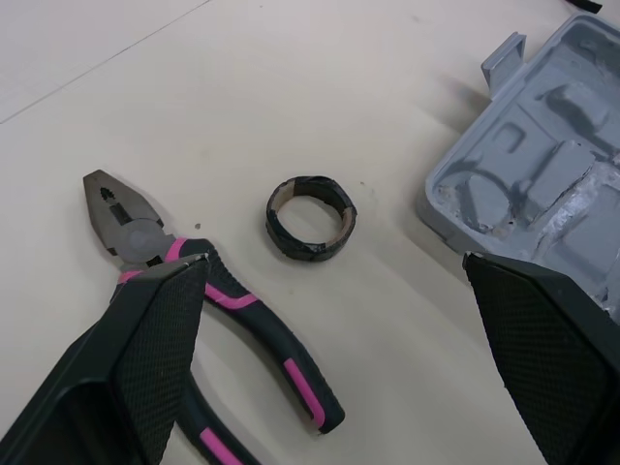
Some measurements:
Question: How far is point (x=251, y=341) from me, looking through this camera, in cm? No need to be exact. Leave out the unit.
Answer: 17

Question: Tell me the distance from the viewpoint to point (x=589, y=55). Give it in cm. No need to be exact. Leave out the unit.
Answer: 25

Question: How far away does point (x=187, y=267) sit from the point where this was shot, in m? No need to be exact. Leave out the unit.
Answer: 0.09

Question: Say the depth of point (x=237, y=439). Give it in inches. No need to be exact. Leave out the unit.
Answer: 6

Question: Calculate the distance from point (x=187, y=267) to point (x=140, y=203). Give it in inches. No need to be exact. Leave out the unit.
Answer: 4

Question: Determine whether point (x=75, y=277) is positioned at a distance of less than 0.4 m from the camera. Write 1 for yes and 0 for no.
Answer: 1

